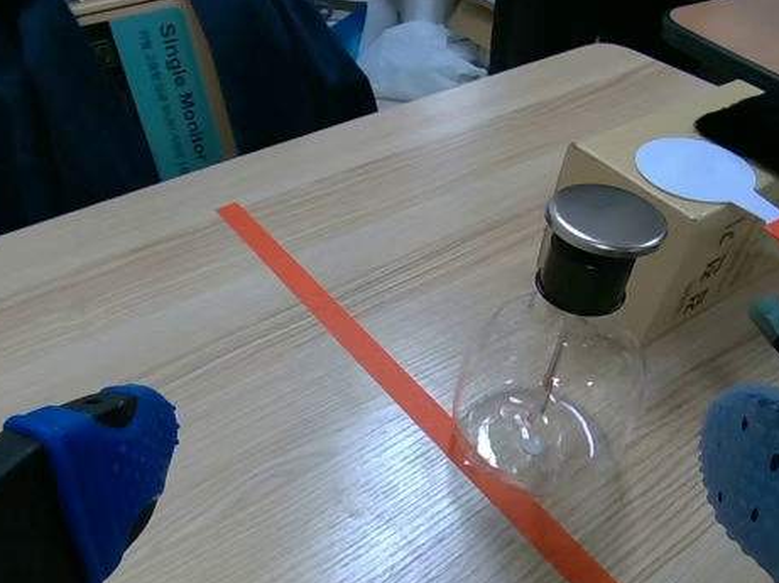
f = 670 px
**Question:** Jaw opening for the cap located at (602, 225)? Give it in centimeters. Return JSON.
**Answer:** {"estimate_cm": 4.1}

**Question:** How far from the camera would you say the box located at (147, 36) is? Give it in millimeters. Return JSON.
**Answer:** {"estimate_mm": 558}

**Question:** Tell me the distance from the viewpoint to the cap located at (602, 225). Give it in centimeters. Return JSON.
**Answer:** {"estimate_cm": 26.7}

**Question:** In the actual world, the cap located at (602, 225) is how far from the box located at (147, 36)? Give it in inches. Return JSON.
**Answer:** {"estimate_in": 18.6}

